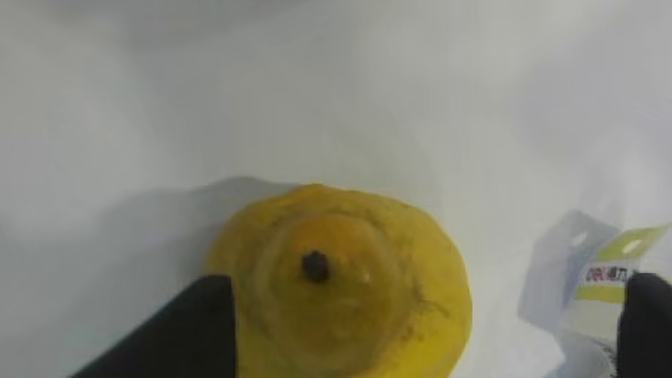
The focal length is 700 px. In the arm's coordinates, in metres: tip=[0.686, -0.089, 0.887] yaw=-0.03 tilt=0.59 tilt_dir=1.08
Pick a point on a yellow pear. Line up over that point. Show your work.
Yellow pear: pixel (352, 288)
Where the gripper would land: (383, 308)
Offset right in the image ≈ -0.007 m
Offset up in the image ≈ 0.005 m
Image right, in the arm's axes = (cos(yaw), sin(yaw)) = (cos(-0.03), sin(-0.03)) = (1.000, -0.030)
Image up, in the arm's axes = (-sin(yaw), cos(yaw)) = (0.030, 1.000)
Move = offset right * image right + offset up * image up = -0.007 * (1.000, -0.030) + 0.005 * (0.030, 1.000) = (-0.007, 0.005) m
Target = tip + move = (0.686, -0.089) + (-0.007, 0.005) = (0.679, -0.084) m
Length of the move = sqrt((-0.007)^2 + 0.005^2) = 0.009 m
Already lined up (within 0.02 m)? 0.009 < 0.02, so yes
